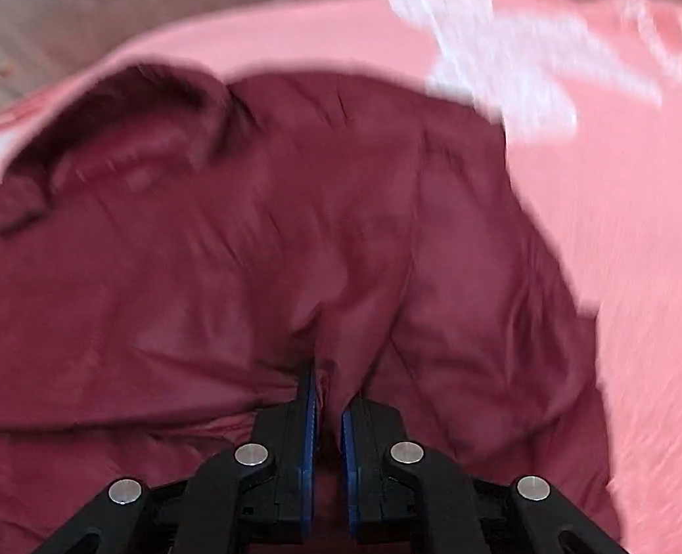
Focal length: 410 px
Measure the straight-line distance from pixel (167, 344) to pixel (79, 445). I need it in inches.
2.4 inches

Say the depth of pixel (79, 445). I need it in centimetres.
13.6 centimetres

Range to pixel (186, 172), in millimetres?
222 millimetres

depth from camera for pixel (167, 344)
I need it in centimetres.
15.8 centimetres

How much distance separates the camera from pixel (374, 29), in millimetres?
332 millimetres

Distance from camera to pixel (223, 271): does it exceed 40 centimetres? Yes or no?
no

